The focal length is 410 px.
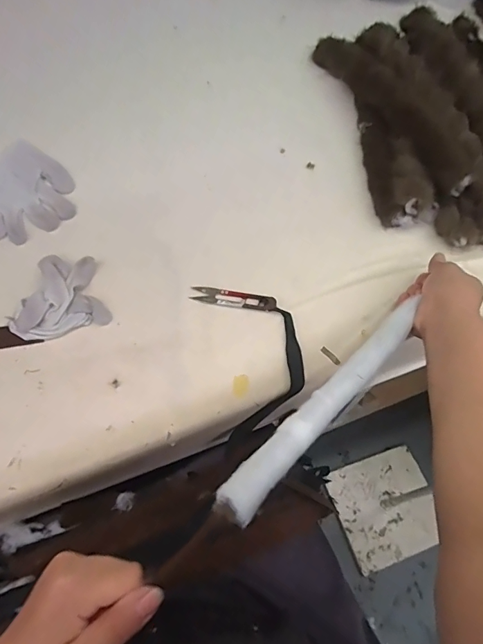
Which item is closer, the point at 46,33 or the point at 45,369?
the point at 45,369

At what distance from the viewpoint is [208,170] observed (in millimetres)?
596

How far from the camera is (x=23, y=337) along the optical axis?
1.501 ft

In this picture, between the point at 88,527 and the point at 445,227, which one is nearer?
the point at 88,527

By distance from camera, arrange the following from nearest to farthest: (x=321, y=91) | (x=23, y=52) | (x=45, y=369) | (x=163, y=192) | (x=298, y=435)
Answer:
(x=298, y=435) < (x=45, y=369) < (x=163, y=192) < (x=321, y=91) < (x=23, y=52)

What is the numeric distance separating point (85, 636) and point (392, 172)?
1.830ft

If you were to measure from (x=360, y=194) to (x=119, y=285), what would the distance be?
354 mm

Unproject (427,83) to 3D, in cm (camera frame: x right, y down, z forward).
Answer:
(26.7, -34.3, 59.4)

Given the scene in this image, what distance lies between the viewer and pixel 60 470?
0.396 meters

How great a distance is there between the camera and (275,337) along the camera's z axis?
1.521 feet

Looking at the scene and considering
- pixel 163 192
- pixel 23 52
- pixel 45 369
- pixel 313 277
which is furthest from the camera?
pixel 23 52

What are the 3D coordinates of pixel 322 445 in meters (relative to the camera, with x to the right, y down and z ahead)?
(0.229, 0.351, 1.176)

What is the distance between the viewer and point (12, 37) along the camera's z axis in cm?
90.4

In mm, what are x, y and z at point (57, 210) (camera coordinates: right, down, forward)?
(-252, -152, 565)

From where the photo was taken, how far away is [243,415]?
0.442m

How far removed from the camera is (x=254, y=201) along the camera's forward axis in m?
0.566

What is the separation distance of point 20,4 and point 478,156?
0.992 m

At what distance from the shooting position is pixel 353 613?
451 mm

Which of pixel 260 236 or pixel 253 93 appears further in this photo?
pixel 253 93

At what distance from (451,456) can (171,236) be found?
1.305ft

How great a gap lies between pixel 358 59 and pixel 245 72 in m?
0.190

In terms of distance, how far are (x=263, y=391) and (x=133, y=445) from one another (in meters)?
0.141

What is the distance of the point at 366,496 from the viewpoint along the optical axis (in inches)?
43.06
